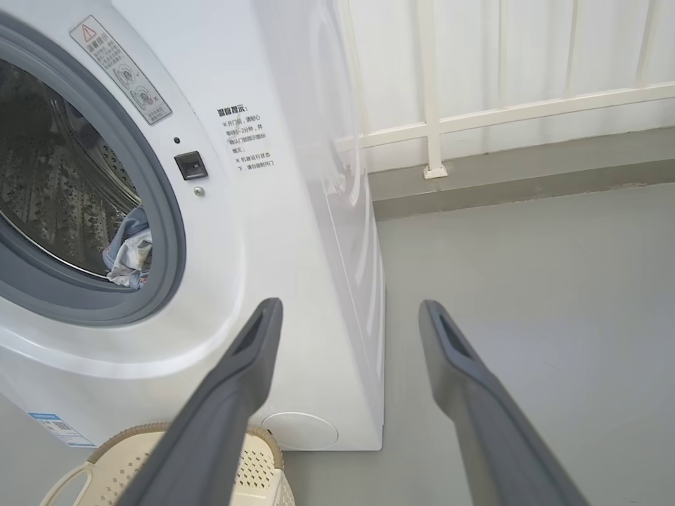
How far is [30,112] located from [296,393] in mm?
570

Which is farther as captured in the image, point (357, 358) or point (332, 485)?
point (332, 485)

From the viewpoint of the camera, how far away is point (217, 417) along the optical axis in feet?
0.211

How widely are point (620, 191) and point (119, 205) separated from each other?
118.9 cm

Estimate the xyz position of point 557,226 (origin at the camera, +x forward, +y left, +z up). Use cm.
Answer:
(83.9, -54.4, 6.5)

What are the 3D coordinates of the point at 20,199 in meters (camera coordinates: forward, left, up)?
(0.465, 0.442, 0.074)

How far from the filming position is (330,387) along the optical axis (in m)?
0.398

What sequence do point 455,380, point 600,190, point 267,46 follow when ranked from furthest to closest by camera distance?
1. point 600,190
2. point 267,46
3. point 455,380

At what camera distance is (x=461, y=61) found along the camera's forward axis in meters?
0.897

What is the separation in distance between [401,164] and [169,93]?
0.899 meters

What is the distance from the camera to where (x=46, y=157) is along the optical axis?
0.545 meters

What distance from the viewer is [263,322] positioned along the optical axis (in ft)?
0.301

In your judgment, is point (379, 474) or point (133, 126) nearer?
point (133, 126)

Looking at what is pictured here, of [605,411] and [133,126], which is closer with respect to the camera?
[133,126]

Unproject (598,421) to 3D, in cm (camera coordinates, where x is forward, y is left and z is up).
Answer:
(45.1, -35.3, -22.8)

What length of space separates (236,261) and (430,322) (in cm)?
26.7

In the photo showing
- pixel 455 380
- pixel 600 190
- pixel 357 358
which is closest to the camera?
pixel 455 380

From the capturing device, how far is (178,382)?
0.430m

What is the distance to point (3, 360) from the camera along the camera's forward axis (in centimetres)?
45.4

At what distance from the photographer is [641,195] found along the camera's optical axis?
859mm

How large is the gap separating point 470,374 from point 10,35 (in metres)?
0.360

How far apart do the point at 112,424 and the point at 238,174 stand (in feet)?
1.616

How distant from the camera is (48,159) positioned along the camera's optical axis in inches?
21.64
